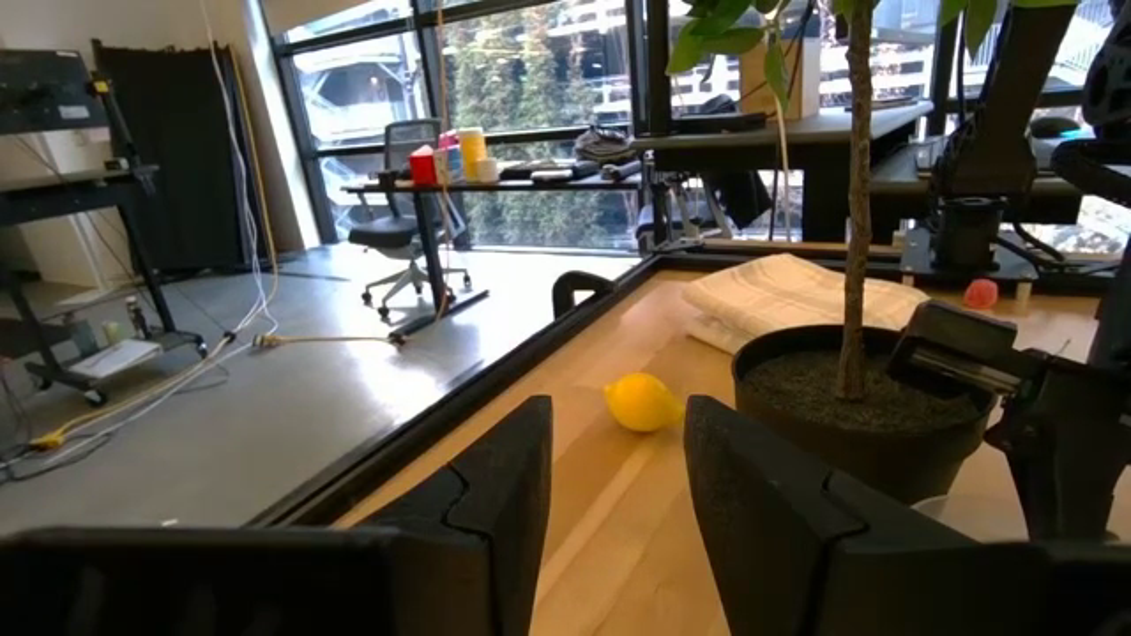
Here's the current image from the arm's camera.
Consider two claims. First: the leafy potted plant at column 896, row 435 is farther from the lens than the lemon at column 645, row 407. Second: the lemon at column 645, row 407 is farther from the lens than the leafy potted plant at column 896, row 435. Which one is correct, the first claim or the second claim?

the second claim

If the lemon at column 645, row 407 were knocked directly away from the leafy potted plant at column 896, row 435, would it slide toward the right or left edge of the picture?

left

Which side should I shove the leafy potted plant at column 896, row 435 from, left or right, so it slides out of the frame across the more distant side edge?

right

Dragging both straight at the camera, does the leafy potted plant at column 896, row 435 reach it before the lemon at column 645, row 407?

yes

